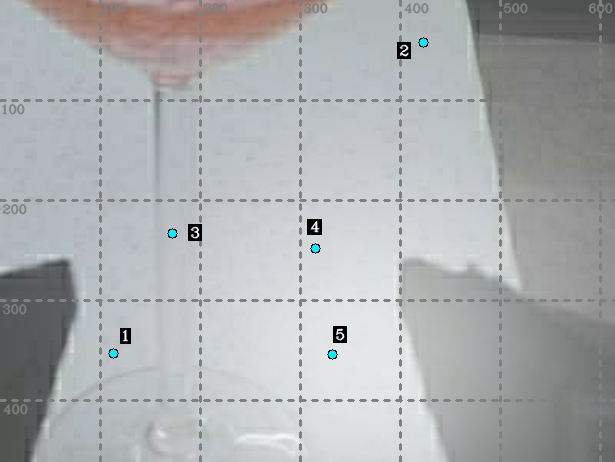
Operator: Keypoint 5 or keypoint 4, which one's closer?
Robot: keypoint 5
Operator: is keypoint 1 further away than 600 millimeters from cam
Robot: Nope.
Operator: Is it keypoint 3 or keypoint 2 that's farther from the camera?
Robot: keypoint 2
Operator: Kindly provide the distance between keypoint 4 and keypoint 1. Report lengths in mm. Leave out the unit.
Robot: 83
